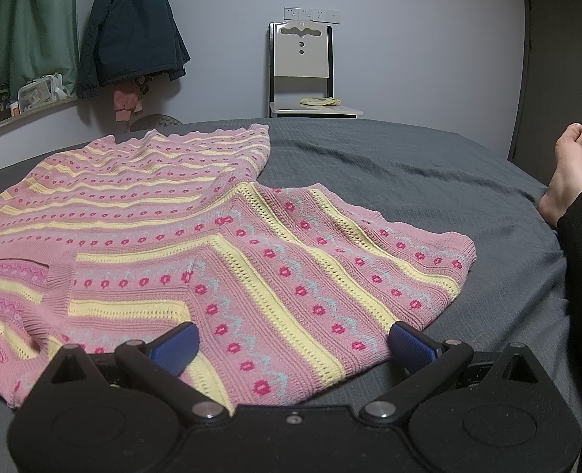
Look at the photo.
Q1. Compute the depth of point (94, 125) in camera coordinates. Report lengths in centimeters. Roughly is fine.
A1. 127 cm

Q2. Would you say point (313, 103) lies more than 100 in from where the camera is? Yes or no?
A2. no

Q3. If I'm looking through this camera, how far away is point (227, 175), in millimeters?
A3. 258 mm

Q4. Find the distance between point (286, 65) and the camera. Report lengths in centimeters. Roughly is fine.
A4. 143 cm

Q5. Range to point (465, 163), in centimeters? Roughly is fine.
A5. 44 cm

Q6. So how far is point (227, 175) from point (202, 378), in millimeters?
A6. 184 mm

